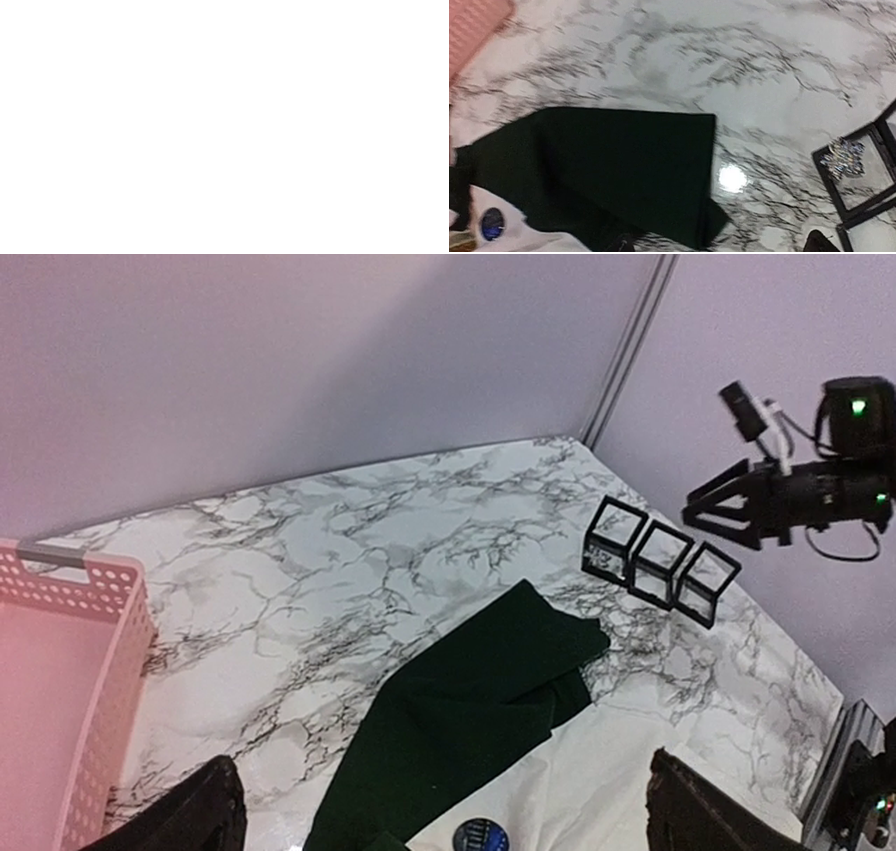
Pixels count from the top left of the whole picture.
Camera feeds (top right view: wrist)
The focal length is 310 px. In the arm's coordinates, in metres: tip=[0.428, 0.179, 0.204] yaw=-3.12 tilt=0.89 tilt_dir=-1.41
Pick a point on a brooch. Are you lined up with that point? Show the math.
Brooch: at (841, 158)
Going straight down, the gripper lands at: (752, 235)
Offset right in the picture ≈ 0.085 m
Offset up in the picture ≈ 0.062 m
Picture right, in the arm's axes = (cos(yaw), sin(yaw)) = (cos(-3.12), sin(-3.12)) = (-1.000, -0.022)
Picture up, in the arm's axes = (-sin(yaw), cos(yaw)) = (0.022, -1.000)
Move = offset right · picture right + offset up · picture up = 0.085 · (-1.000, -0.022) + 0.062 · (0.022, -1.000) = (-0.084, -0.064) m
Target = tip + move = (0.428, 0.179) + (-0.084, -0.064) = (0.344, 0.115) m
Length of the move = √((-0.084)² + (-0.064)²) = 0.106 m
Lined up (within 0.02 m)? 0.106 ≥ 0.02, so no
